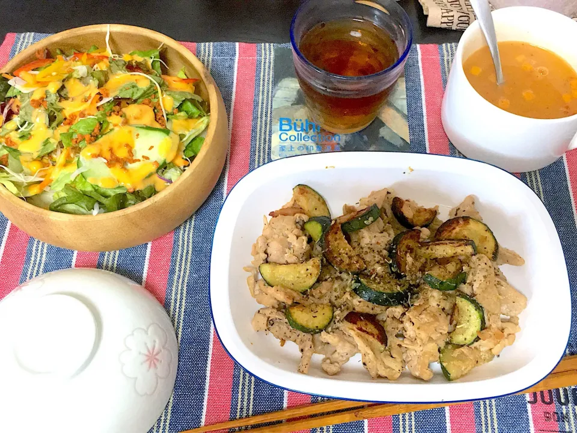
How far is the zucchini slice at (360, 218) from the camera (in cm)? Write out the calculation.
Opposite edges: (343, 232), (379, 209)
Real size ≈ 3.2 cm
Apparent size = √((379 − 343)² + (232 − 209)²) = 43 px
Focal length ≈ 490 px
Distance from the camera = focal length × real size ÷ apparent size = 490 × 3.2 ÷ 43 = 36.5 cm
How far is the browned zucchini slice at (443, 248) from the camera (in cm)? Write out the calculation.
Opposite edges: (417, 251), (475, 246)
Real size ≈ 4.2 cm
Apparent size = √((475 − 417)² + (251 − 246)²) = 58 px
Distance from the camera = focal length × real size ÷ apparent size = 490 × 4.2 ÷ 58 = 35.5 cm
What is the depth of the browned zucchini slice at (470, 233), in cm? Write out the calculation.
Opposite edges: (437, 228), (498, 250)
Real size ≈ 4.8 cm
Apparent size = √((498 − 437)² + (250 − 228)²) = 65 px
Distance from the camera = focal length × real size ÷ apparent size = 490 × 4.8 ÷ 65 = 36.2 cm
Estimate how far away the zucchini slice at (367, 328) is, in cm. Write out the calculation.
Opposite edges: (344, 316), (387, 342)
Real size ≈ 3.6 cm
Apparent size = √((387 − 344)² + (342 − 316)²) = 50 px
Distance from the camera = focal length × real size ÷ apparent size = 490 × 3.6 ÷ 50 = 35.3 cm
